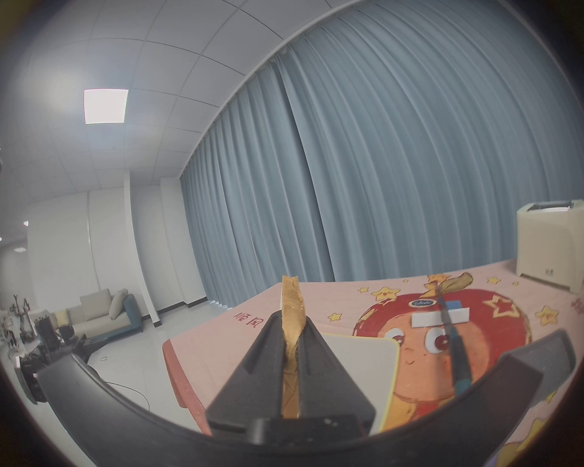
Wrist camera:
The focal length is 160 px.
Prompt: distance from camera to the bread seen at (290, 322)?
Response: 7.4 cm.

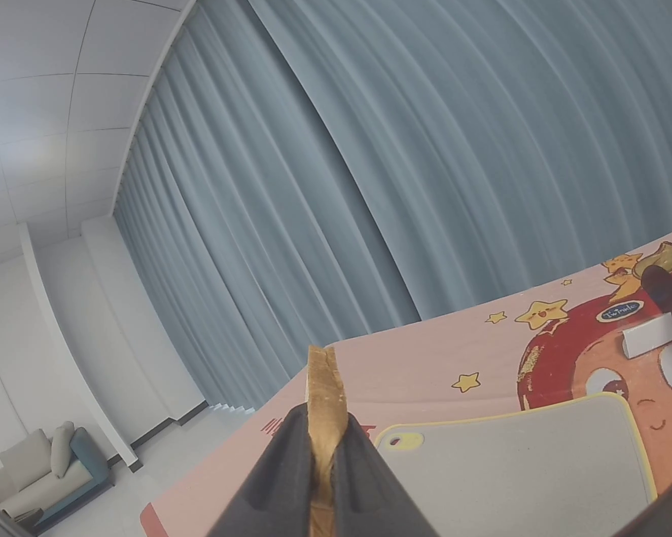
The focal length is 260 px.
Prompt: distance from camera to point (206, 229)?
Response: 170.2 cm.

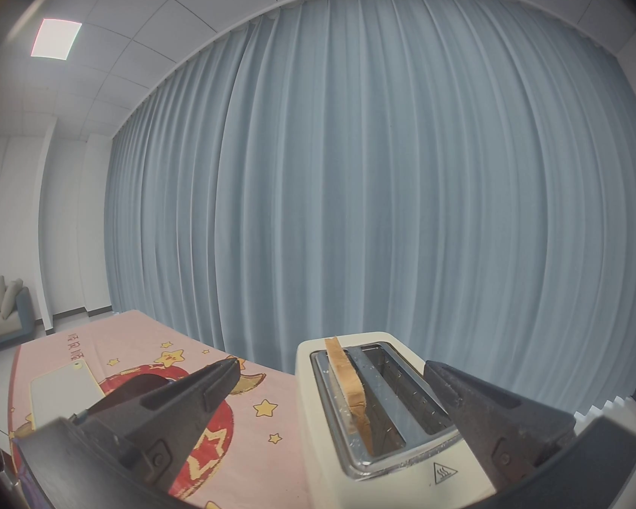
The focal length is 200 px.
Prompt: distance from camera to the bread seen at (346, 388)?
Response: 11.4 cm.

